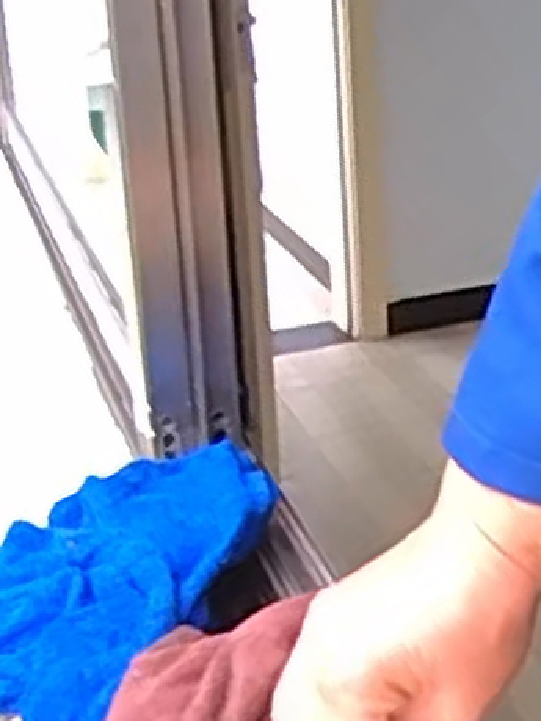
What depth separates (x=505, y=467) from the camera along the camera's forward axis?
0.423 m

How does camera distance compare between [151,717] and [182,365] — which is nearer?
[151,717]

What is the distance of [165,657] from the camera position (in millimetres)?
519

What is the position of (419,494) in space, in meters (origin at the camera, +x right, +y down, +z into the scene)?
(0.335, 0.298, 2.847)

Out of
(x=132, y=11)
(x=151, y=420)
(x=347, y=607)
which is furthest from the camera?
(x=151, y=420)

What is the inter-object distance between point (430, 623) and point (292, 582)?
0.719ft

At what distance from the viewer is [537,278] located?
16.40 inches

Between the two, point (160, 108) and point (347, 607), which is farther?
point (160, 108)

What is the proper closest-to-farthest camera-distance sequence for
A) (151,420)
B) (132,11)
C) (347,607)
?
(347,607) → (132,11) → (151,420)

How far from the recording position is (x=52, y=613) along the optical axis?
1.909 ft

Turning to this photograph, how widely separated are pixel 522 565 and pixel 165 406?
13.37 inches

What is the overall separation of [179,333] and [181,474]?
103 mm

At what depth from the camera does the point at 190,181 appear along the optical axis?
2.275 ft

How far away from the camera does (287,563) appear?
25.70 inches

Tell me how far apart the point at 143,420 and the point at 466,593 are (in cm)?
34.6

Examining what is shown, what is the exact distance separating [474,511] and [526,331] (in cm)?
6.7

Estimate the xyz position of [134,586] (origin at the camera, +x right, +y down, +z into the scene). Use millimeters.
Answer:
(-60, 98, 557)

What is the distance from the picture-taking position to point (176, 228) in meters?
0.707

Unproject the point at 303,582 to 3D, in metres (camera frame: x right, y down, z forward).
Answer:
(0.017, 0.111, 0.646)

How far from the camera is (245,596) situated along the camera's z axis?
63.7 centimetres

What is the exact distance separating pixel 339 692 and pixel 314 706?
0.057 feet

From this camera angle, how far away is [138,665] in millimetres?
518
